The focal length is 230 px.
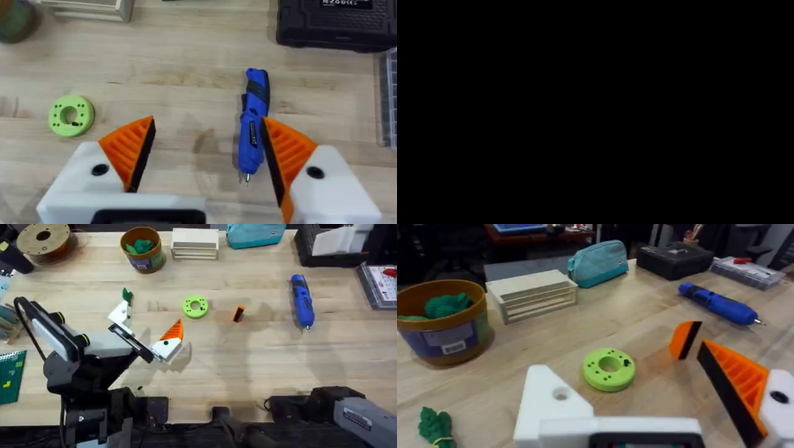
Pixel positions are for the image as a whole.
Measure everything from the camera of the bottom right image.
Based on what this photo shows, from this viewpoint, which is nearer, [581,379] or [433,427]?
[433,427]

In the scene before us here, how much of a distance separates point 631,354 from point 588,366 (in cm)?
10.0

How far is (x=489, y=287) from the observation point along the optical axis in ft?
1.649

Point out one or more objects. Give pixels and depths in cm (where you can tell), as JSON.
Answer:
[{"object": "bucket", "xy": [440, 323], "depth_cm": 32.2}, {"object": "vegetable", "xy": [434, 426], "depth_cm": 27.3}, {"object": "lime-green ring", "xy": [608, 368]}, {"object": "blue screwdriver", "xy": [716, 302], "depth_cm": 55.8}, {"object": "bare white holder", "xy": [552, 404]}]

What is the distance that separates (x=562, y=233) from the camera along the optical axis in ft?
4.812

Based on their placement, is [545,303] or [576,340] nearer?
[576,340]

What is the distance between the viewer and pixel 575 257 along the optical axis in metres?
0.613

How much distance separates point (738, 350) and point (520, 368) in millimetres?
430

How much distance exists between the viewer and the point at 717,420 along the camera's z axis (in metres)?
0.333

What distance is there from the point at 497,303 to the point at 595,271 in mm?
292

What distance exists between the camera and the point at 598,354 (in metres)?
0.399

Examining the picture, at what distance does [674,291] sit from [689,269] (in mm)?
145

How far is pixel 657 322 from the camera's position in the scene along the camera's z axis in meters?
0.529

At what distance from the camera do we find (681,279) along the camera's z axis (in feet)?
2.424

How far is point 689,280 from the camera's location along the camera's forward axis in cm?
73.9

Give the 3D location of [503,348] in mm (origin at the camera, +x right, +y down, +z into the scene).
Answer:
(-170, 20, 425)

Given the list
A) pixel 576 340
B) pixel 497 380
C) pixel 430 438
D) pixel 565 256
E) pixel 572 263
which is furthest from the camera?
pixel 565 256

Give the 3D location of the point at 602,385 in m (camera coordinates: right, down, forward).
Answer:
(0.014, 0.073, 0.349)
